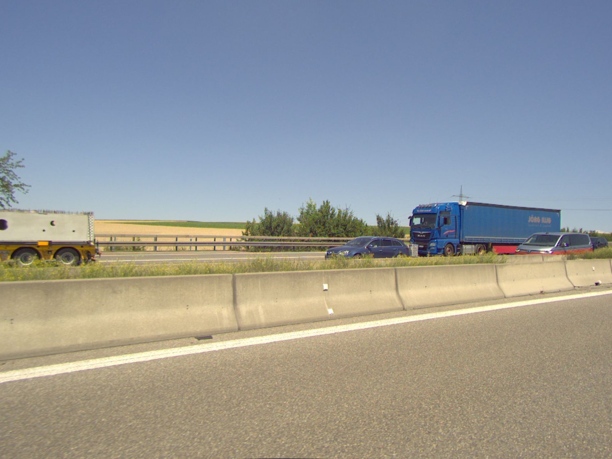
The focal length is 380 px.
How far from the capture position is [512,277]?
10.2 meters

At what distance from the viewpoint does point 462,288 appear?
8741 mm

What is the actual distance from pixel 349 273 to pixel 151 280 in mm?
3567

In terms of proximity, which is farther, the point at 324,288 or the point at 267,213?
the point at 267,213

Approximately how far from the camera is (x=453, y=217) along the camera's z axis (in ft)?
91.0

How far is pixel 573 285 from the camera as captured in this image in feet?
37.1

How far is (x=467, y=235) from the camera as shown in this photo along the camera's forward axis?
28.6 metres

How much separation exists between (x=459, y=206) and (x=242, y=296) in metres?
25.7

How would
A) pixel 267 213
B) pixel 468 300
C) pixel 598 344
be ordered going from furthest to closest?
pixel 267 213 → pixel 468 300 → pixel 598 344

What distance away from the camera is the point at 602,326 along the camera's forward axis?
646 centimetres

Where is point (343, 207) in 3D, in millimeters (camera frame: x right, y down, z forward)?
(3612, -2064, 36590)

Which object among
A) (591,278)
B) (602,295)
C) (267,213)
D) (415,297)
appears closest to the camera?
(415,297)

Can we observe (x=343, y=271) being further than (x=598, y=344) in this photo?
Yes

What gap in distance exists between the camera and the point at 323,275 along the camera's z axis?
6.71 metres

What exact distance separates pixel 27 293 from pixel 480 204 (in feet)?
99.0

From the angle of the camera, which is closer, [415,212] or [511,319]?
[511,319]

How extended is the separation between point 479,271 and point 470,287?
562 millimetres

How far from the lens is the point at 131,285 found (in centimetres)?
497

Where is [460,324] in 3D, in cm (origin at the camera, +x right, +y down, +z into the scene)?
(249, 147, 622)

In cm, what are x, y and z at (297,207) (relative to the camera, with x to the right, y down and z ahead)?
(-83, -210, 3685)

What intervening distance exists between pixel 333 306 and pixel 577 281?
9058 mm

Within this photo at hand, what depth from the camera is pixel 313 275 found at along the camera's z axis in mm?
6609

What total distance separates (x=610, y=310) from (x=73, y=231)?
16.8 meters
